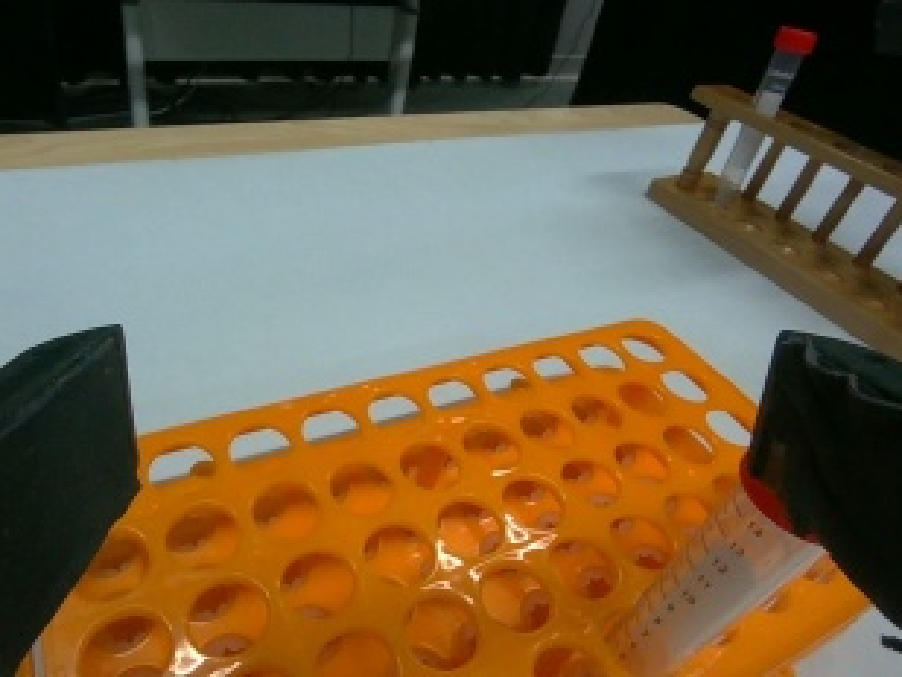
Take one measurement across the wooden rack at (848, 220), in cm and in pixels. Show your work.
Actual size ≈ 9.1 cm
Edge pixels: (811, 303), (878, 155)
Apparent size = √((878 - 811)² + (303 - 155)²) = 162 px
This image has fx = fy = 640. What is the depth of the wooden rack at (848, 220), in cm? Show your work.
Depth = focal length · actual size / apparent size = 640 · 9.1 / 162 = 36.0 cm
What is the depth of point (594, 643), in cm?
15.4
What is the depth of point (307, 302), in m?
0.324
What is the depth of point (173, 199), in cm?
38.1
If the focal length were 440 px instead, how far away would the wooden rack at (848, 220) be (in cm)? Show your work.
Depth = focal length · actual size / apparent size = 440 · 9.1 / 162 = 24.7 cm
